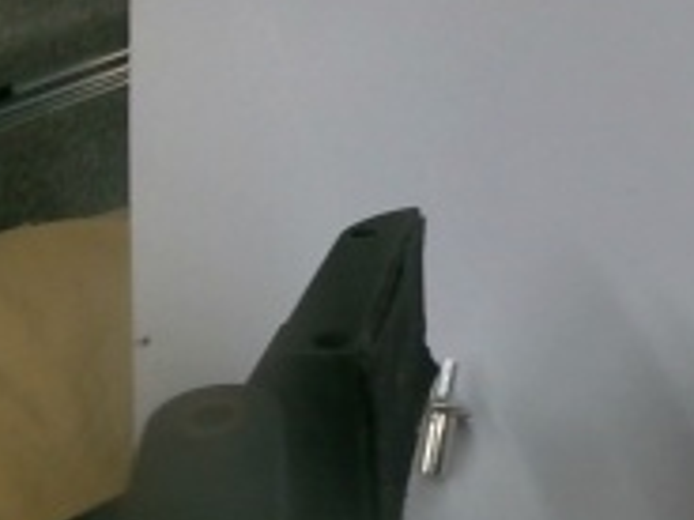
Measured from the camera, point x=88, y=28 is 146.2 cm away.
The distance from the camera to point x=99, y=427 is 28.2 cm.
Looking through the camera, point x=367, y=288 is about 8.4 cm away.
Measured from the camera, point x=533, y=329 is 13.4 cm away.
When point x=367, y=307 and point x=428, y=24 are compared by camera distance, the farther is point x=428, y=24.
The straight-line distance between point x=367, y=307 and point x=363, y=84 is 10.9 cm.
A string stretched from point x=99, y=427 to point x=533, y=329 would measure 18.6 cm.
